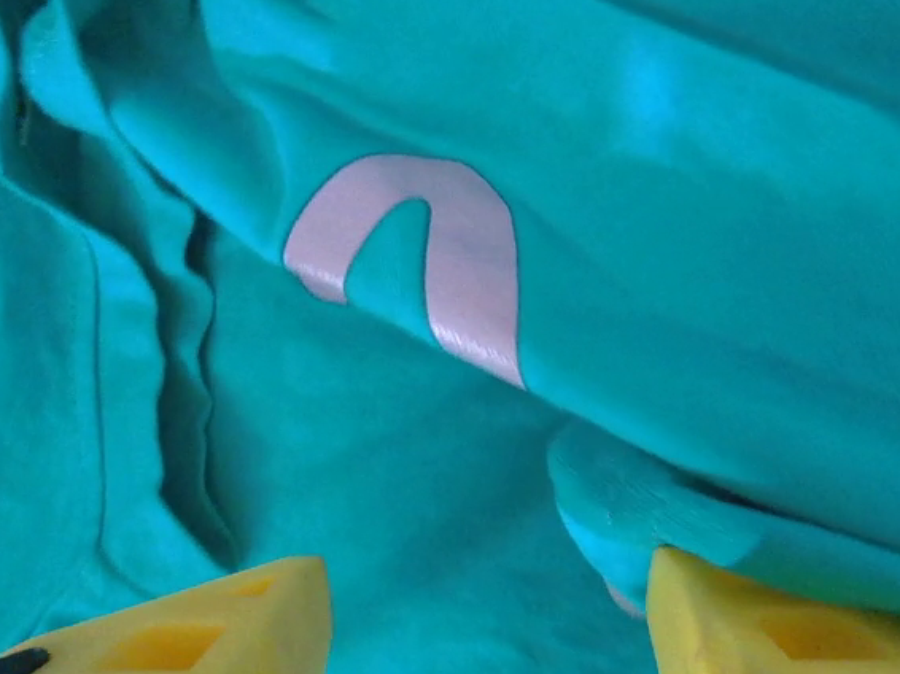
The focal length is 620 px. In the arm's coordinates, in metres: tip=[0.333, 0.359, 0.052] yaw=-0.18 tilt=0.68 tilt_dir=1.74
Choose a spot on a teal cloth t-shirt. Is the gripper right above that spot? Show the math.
Teal cloth t-shirt: pixel (185, 445)
Spot straight below the gripper: (531, 553)
Offset right in the image ≈ -0.080 m
Offset up in the image ≈ 0.023 m
Image right, in the arm's axes = (cos(yaw), sin(yaw)) = (cos(-0.18), sin(-0.18)) = (0.984, -0.179)
Image up, in the arm's axes = (-sin(yaw), cos(yaw)) = (0.179, 0.984)
Move = offset right × image right + offset up × image up = -0.080 × (0.984, -0.179) + 0.023 × (0.179, 0.984) = (-0.075, 0.037) m
New position = tip + move = (0.333, 0.359) + (-0.075, 0.037) = (0.258, 0.396) m
Distance to move = √((-0.075)² + 0.037²) = 0.084 m
Lined up (within 0.02 m)? 0.084 ≥ 0.02, so no
